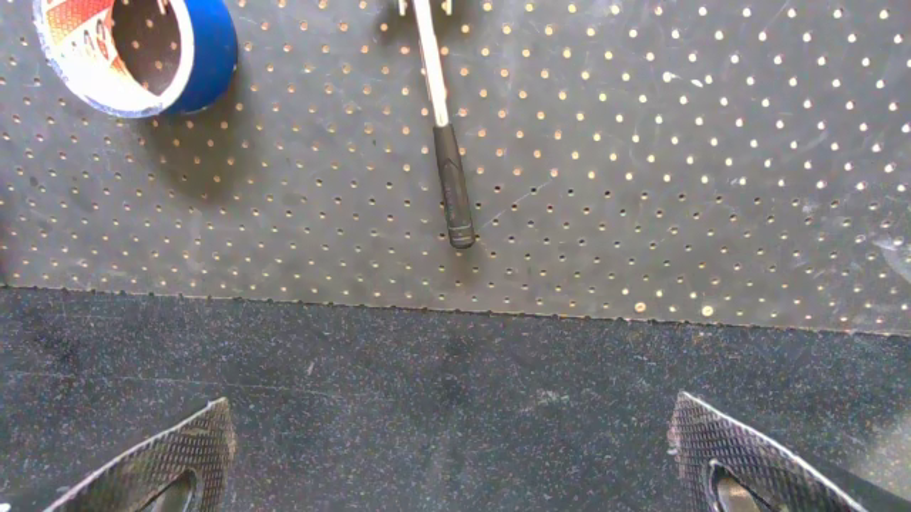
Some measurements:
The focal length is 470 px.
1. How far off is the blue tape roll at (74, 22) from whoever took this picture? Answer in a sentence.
Relative to the camera, the blue tape roll at (74, 22) sits at a depth of 27.4 cm.
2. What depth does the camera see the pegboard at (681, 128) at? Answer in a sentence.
Measured from the camera, the pegboard is 29.7 cm away.
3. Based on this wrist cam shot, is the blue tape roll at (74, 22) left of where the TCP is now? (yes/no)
Yes.
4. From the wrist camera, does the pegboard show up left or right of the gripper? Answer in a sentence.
To reach the pegboard, the hand has to go right.
